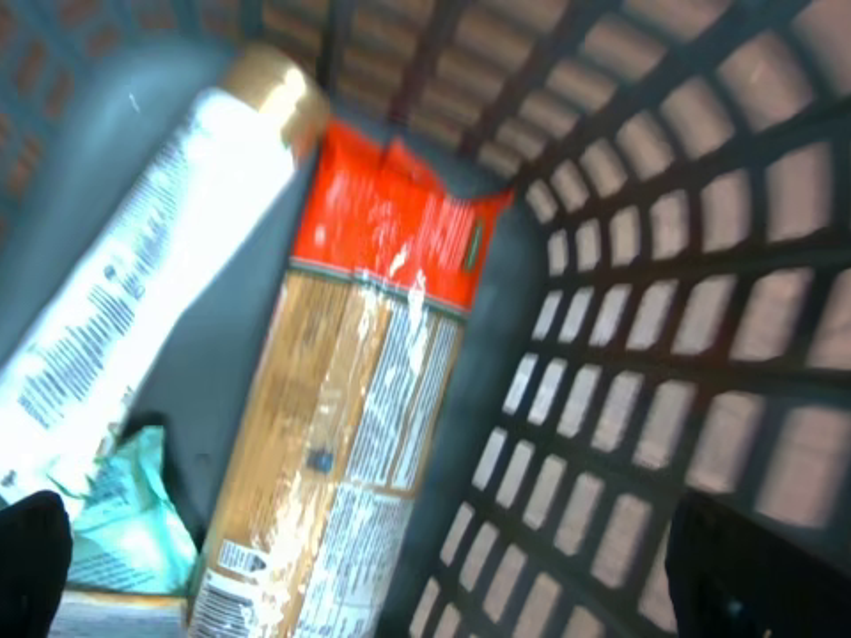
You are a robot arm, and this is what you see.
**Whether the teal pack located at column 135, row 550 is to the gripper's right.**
no

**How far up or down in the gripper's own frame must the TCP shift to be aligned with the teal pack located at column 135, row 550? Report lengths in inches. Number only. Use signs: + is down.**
+4.9

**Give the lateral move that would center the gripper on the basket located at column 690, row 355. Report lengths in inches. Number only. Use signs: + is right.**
+3.9

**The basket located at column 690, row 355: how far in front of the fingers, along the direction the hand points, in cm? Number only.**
7.7

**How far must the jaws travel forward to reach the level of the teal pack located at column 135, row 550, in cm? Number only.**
10.6

